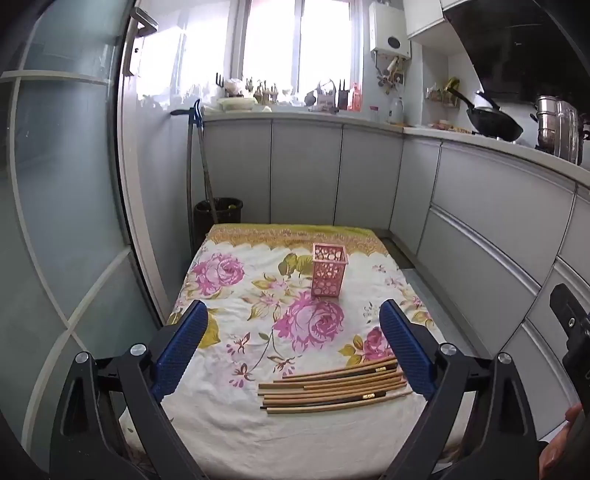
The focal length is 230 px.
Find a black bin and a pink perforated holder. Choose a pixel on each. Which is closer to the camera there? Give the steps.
Black bin: pixel (234, 212), depth ≈ 108.2 cm
Pink perforated holder: pixel (324, 282), depth ≈ 50.4 cm
Compare the depths: 50.4 < 108.2
Closer: pink perforated holder
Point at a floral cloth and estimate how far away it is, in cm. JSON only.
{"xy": [269, 331], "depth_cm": 41.9}
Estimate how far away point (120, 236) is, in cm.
38.8
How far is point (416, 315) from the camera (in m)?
0.452
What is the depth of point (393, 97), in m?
1.496
